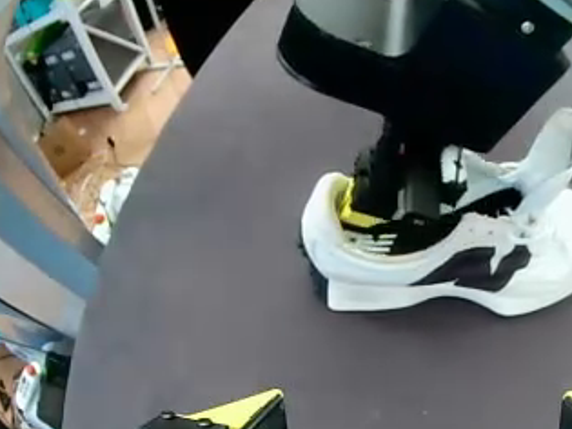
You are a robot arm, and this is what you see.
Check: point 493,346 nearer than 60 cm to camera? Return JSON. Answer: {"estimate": true}
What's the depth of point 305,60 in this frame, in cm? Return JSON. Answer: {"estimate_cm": 14.7}
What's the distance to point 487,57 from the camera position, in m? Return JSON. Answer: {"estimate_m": 0.122}
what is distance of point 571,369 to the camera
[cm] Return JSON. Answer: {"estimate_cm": 24.1}
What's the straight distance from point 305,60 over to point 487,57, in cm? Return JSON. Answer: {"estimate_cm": 7.1}
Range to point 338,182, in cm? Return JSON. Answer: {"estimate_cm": 26.5}
